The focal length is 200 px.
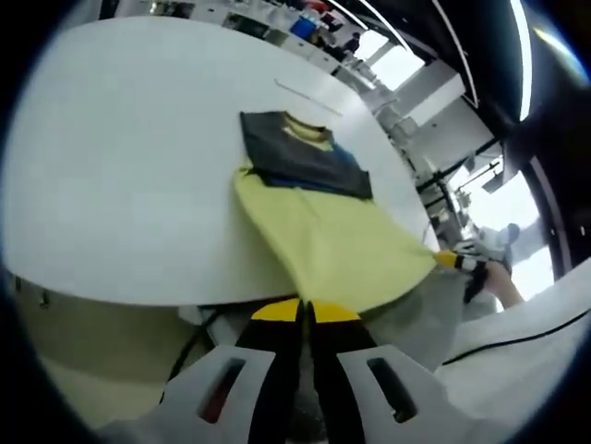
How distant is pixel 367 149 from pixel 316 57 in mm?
2139

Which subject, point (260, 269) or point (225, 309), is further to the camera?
point (260, 269)

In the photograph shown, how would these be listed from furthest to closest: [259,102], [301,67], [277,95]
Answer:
[301,67] → [277,95] → [259,102]

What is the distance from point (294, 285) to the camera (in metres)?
0.247

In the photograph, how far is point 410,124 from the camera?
319.5cm

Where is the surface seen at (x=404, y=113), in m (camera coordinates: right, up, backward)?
(2.258, 2.338, -3.539)

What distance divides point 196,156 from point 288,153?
156mm

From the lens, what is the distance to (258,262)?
0.232 meters

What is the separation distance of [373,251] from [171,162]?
32.7 centimetres

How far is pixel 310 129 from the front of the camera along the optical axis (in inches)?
16.22

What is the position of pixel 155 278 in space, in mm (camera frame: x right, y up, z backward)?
(-150, -62, -150)

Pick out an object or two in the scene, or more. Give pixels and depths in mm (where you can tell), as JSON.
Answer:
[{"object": "folded dark shirt", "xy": [300, 158], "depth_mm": 336}, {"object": "yellow garment", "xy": [323, 244]}, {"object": "white desk", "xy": [119, 158]}]

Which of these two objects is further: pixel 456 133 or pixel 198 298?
pixel 456 133

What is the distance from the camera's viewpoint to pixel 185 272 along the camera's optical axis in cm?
17.3

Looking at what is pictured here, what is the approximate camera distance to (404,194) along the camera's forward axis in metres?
0.688

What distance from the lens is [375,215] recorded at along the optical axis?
0.385 meters

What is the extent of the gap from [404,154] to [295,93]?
5.339 meters

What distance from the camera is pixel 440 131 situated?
3.888 m
